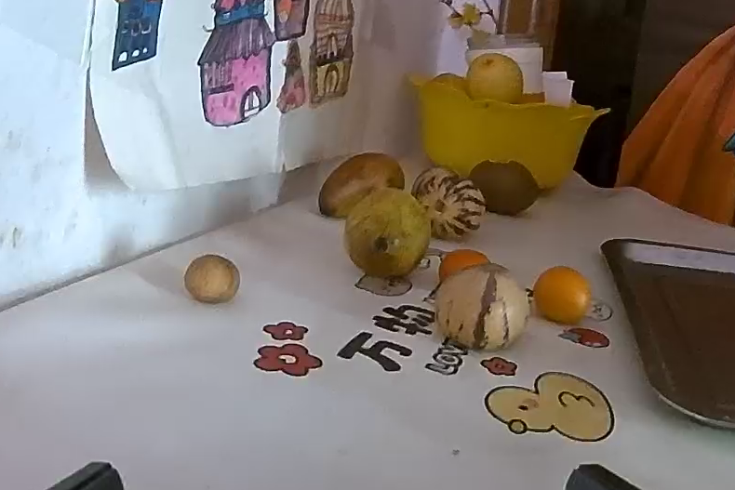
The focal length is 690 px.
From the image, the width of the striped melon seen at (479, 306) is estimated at 5 centimeters.
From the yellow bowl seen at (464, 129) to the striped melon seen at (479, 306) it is 37 centimeters.
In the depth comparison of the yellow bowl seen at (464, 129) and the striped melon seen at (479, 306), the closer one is the striped melon.
